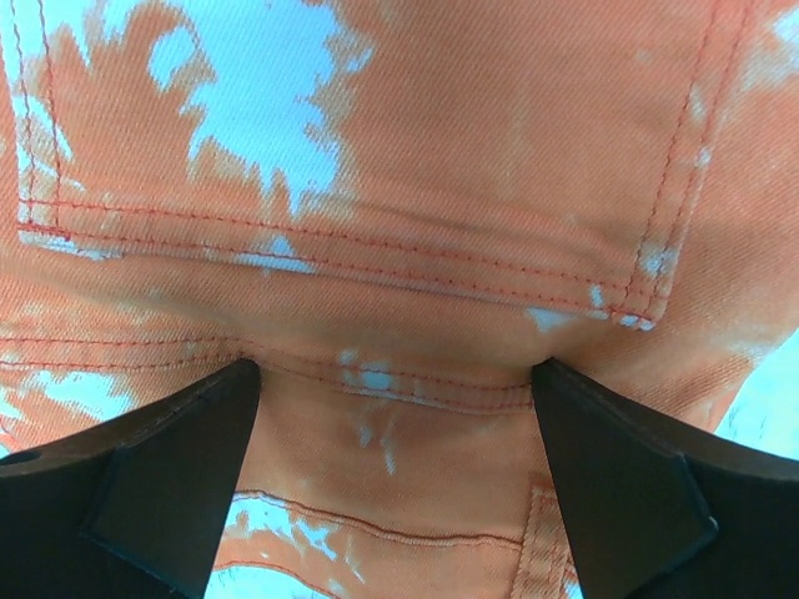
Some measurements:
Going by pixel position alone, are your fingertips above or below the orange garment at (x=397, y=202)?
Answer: below
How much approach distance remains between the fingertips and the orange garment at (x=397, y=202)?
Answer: 0.5 centimetres
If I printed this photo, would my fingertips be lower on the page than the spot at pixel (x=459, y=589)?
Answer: no
